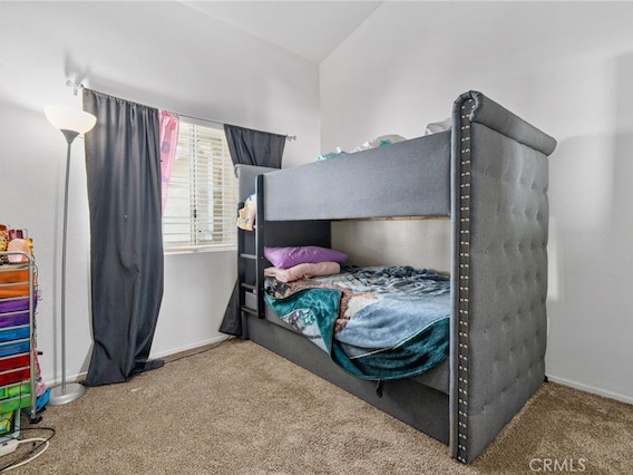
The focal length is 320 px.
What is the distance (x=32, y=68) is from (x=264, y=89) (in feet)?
5.65

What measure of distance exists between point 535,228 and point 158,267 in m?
2.45

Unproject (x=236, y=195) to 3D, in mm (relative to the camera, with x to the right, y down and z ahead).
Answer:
(-741, -389, 2973)

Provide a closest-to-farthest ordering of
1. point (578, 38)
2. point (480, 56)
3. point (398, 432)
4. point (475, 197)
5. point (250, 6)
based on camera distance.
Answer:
point (475, 197)
point (398, 432)
point (578, 38)
point (480, 56)
point (250, 6)

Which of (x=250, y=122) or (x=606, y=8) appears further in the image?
(x=250, y=122)

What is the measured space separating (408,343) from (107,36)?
2765mm

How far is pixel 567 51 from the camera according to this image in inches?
72.5

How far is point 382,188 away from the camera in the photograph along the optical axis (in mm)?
1574

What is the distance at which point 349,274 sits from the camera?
2.53 m

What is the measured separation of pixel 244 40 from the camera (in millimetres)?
2955

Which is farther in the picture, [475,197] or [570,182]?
[570,182]

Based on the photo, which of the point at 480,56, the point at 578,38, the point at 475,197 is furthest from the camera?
the point at 480,56

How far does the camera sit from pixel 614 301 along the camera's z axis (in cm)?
173

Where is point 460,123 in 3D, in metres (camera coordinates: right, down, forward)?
(0.56, -0.44, 1.22)

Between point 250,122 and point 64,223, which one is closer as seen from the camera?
point 64,223

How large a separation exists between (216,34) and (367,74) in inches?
54.6

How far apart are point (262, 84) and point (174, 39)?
2.70 feet

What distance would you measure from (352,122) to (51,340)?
296cm

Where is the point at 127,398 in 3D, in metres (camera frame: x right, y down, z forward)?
(-1.10, 0.94, 1.87)

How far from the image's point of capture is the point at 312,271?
2.47m

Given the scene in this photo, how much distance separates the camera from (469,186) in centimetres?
121

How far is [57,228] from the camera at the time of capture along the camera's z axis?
2.06 m

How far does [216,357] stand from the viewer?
2.45 meters
